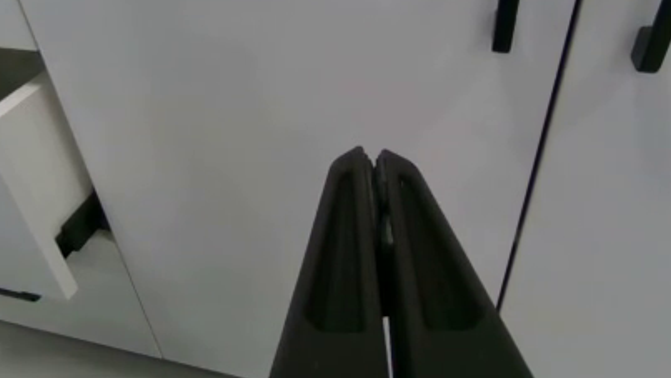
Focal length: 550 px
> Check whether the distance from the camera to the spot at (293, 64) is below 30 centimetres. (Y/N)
N.
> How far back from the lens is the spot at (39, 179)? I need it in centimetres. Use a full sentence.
The distance between the lens and the spot at (39, 179) is 48.0 centimetres.
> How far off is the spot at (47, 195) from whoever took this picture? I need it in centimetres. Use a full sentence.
The range from the camera to the spot at (47, 195) is 49.4 centimetres.
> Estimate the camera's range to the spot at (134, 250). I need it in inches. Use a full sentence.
The spot at (134, 250) lies at roughly 22.6 inches from the camera.
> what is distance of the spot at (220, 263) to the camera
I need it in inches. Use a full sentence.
The z-distance from the camera to the spot at (220, 263) is 21.6 inches.
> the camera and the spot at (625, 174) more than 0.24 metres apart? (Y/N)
Y.
